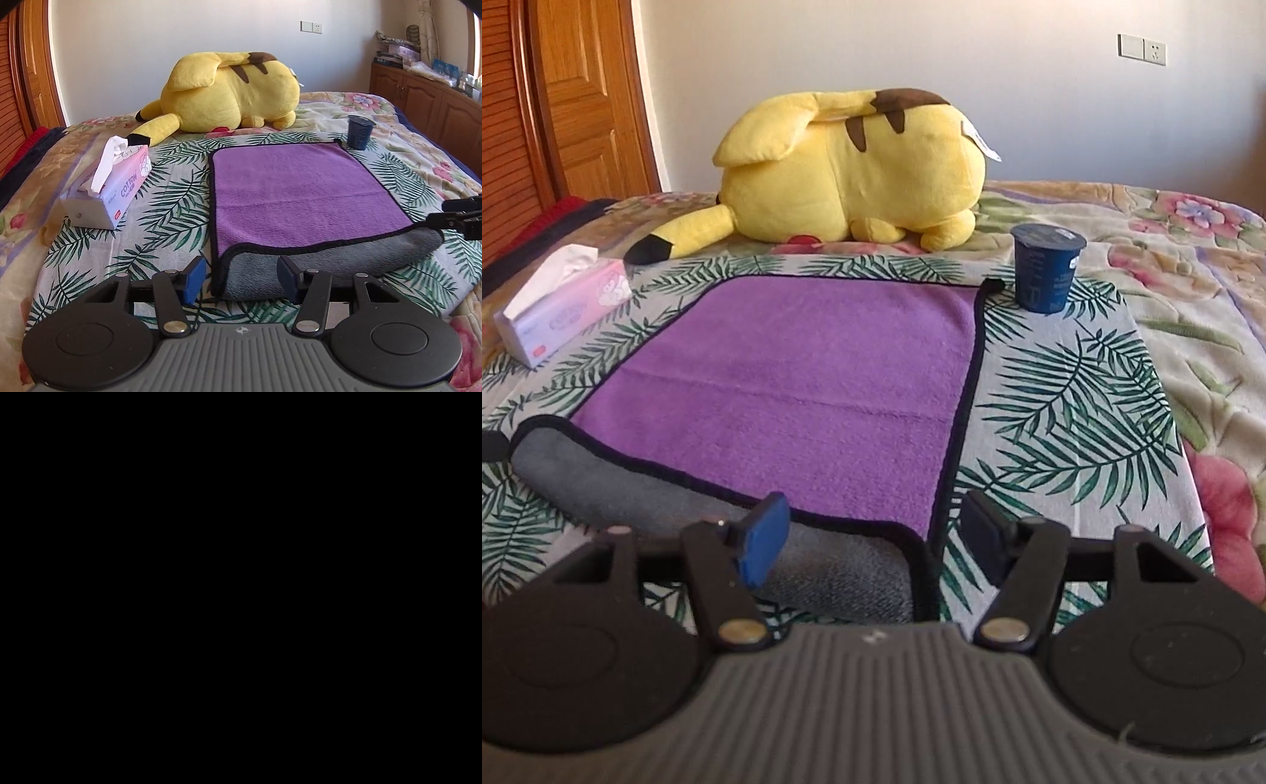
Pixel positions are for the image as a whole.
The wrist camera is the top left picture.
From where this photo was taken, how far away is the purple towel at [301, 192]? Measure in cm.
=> Estimated at 30.9cm.
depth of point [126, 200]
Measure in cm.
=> Roughly 28.5cm from the viewpoint.
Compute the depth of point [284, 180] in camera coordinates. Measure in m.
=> It's roughly 0.331m from the lens.
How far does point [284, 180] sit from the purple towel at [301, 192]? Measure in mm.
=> It's about 35mm.
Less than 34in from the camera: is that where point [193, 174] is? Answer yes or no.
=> yes
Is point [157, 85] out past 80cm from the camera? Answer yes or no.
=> yes
